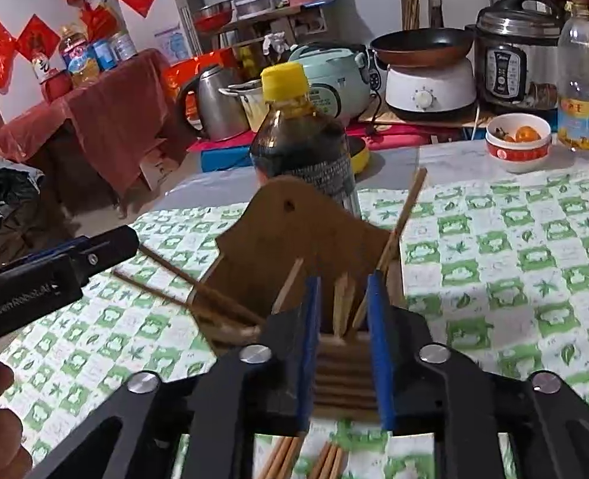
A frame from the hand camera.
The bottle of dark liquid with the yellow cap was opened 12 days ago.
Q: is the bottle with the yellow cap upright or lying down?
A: The bottle is standing upright.
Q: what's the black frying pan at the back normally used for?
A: It's used for frying or cooking food on a stove.
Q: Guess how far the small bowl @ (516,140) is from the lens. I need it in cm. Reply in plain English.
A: Seen from the camera, the small bowl @ (516,140) lies at a depth of 52.9 centimeters.
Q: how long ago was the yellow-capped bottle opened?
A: 12 days ago
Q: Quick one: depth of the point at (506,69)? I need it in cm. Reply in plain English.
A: From the lens, the point at (506,69) is about 63.5 centimeters away.
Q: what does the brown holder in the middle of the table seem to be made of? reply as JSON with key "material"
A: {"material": "wood"}
